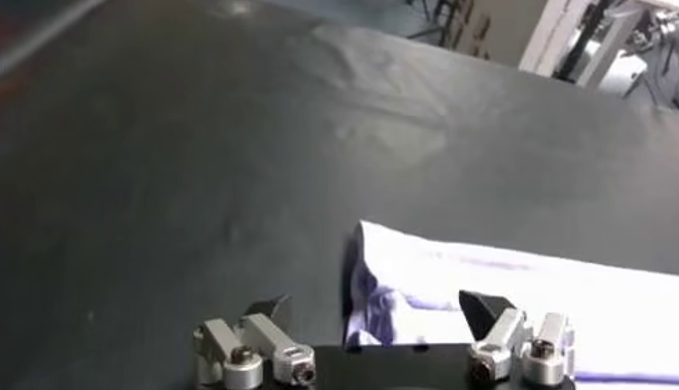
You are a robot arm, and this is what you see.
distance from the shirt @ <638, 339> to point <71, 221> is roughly 0.349 m
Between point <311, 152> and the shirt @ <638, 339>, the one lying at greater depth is point <311, 152>.
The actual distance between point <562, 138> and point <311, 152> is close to 0.286 m.
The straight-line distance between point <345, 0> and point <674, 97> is 2.387 m.
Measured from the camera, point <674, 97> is 3.052 m away.
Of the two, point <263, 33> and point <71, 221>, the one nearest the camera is point <71, 221>.
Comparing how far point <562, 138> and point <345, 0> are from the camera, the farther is point <345, 0>.
